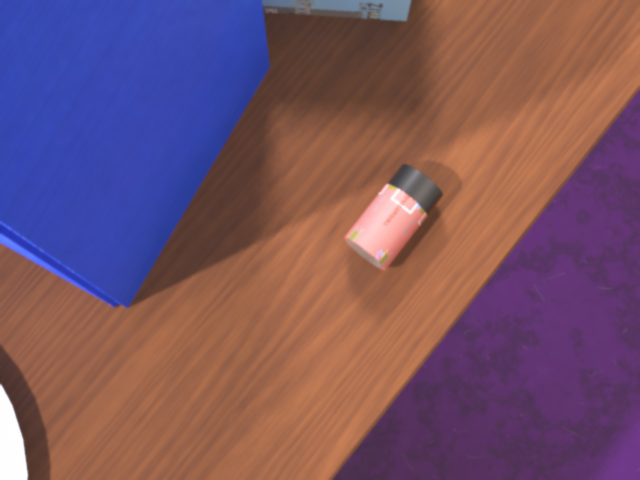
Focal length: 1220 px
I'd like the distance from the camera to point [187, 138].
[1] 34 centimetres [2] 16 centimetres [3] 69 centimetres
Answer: 3
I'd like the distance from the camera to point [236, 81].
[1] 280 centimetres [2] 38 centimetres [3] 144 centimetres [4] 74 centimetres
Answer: 4
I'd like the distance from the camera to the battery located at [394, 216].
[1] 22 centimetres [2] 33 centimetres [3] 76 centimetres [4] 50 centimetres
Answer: 3
